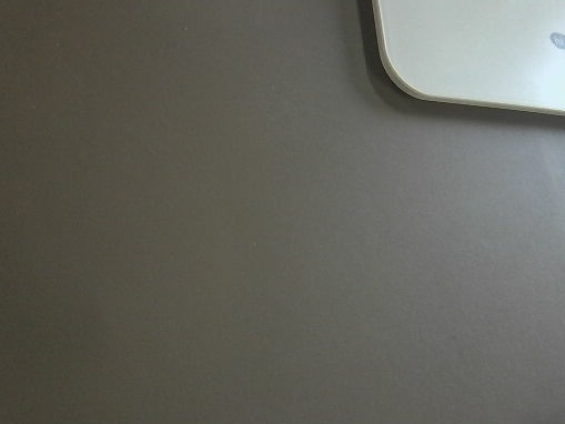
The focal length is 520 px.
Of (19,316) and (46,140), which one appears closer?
(19,316)

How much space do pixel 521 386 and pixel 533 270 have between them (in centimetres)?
8.6

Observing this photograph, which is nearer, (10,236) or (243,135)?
(10,236)

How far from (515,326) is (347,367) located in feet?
0.448

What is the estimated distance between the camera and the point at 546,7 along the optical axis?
46.6 centimetres

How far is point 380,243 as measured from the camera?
0.335 metres

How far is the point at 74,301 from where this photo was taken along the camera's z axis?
0.856 feet

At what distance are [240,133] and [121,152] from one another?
0.234 feet

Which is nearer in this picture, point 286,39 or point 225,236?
point 225,236

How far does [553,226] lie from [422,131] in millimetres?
132

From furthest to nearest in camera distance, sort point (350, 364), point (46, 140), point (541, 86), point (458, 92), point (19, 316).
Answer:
point (541, 86), point (458, 92), point (350, 364), point (46, 140), point (19, 316)

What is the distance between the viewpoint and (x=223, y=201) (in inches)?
11.95

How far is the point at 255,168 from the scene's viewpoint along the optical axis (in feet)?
1.039

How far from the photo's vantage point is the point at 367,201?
0.340m

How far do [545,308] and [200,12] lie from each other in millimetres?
317

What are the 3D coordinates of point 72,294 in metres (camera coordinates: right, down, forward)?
(-0.104, 0.041, 0.261)

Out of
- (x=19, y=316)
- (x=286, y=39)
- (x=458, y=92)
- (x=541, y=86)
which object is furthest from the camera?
(x=541, y=86)

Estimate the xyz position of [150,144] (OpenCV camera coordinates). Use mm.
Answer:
(-75, -38, 297)

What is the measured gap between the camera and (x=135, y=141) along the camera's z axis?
294mm

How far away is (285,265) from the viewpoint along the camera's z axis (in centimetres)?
30.6

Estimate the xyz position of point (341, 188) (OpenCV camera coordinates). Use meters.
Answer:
(0.038, -0.016, 0.335)

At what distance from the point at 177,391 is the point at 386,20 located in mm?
296

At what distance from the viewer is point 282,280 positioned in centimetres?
30.3
